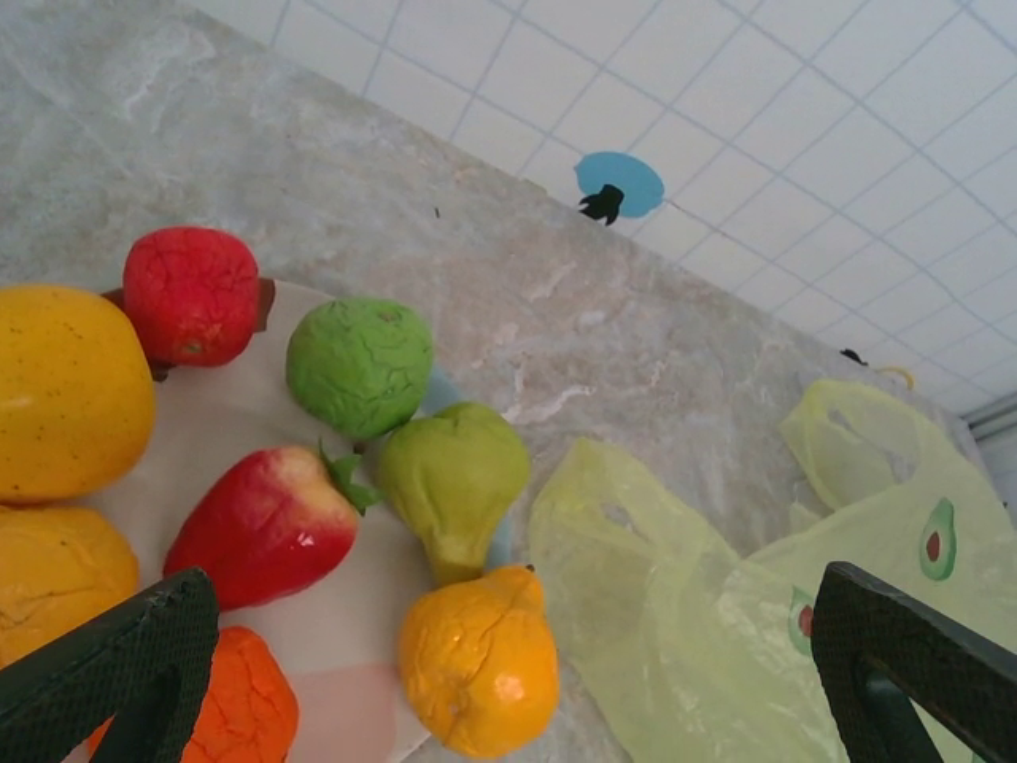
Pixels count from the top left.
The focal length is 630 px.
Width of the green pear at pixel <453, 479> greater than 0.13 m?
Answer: No
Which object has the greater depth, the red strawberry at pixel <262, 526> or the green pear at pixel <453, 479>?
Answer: green pear
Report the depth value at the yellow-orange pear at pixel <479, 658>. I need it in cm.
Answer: 23.6
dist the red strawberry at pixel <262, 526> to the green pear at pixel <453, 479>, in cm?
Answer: 8.1
